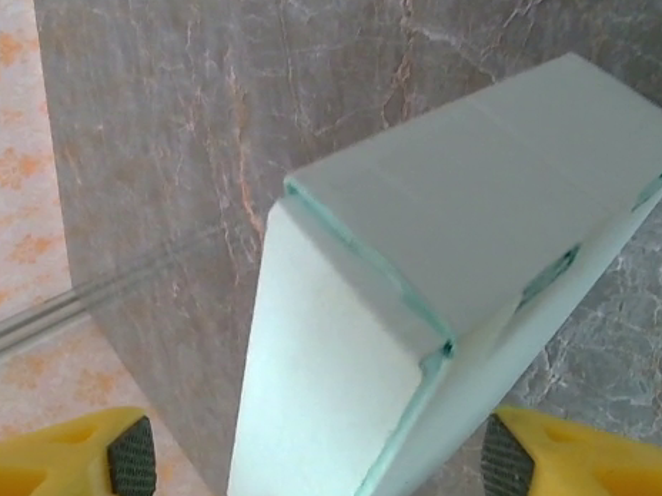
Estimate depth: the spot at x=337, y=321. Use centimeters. Approx. 9 centimeters.
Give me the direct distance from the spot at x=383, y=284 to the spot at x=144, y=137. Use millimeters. Approx. 323 millimeters.
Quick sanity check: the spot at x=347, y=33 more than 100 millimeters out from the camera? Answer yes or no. Yes.
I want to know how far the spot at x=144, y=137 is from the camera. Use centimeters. Approx. 37 centimeters.
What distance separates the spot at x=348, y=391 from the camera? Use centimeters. Approx. 10 centimeters.
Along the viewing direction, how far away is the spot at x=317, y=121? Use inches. Approx. 9 inches.
